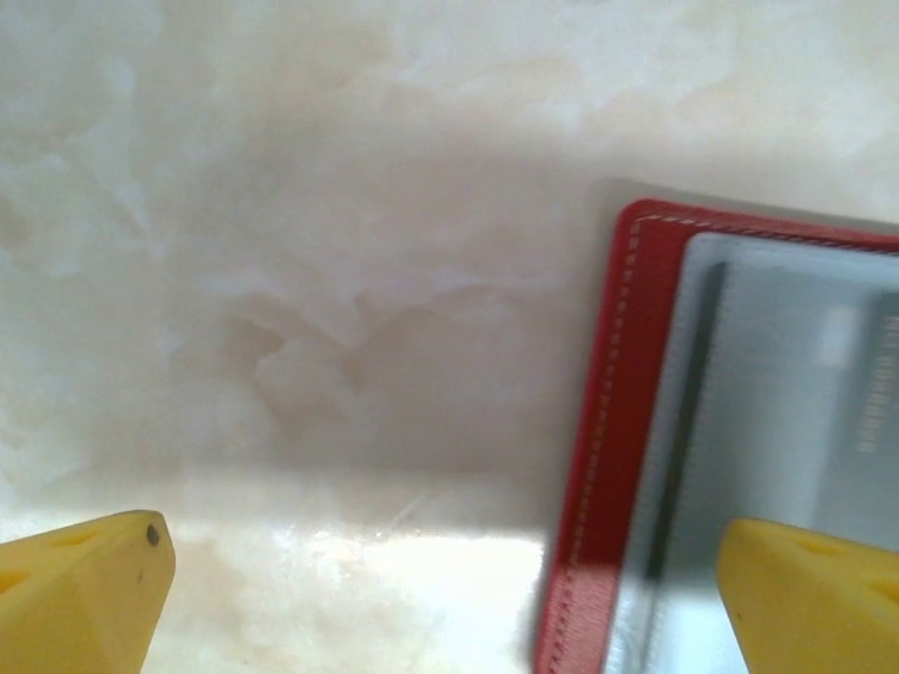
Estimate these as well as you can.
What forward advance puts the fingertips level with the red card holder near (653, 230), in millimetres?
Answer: 33mm
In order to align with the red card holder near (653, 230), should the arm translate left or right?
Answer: right
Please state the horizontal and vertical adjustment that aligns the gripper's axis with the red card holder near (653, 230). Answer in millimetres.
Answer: right 39mm, up 45mm
